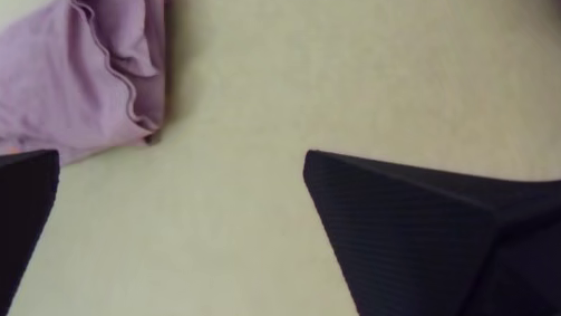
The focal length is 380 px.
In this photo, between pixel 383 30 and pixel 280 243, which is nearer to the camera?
pixel 383 30

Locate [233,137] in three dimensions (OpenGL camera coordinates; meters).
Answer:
(-0.033, 0.014, -0.268)

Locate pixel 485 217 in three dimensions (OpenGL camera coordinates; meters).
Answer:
(0.032, -0.011, -0.054)

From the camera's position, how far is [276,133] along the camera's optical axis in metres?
0.258

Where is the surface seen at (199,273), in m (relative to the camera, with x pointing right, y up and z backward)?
(-0.056, -0.088, -0.277)

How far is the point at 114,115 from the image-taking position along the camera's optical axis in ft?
0.892

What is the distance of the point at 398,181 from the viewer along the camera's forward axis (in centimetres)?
7.4

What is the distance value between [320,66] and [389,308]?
0.193m

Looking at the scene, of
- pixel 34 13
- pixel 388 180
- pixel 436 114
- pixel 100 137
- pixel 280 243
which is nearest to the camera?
pixel 388 180

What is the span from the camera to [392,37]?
0.767ft

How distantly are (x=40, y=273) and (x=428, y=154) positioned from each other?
369 mm

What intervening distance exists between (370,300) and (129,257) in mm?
258

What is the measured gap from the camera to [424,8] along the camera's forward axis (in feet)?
0.742

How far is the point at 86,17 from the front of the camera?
0.262 meters

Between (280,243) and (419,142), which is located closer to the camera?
(419,142)

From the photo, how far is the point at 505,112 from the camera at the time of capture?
0.213 meters

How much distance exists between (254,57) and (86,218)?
205 millimetres

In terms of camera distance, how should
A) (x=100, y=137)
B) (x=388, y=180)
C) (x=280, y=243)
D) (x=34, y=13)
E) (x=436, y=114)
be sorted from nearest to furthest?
(x=388, y=180) → (x=436, y=114) → (x=280, y=243) → (x=100, y=137) → (x=34, y=13)

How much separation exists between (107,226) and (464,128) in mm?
282

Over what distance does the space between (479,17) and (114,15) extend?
27.2 centimetres

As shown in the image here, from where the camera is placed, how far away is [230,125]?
268 mm

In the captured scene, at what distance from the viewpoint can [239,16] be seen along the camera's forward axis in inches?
10.42

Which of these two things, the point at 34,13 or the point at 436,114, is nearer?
the point at 436,114
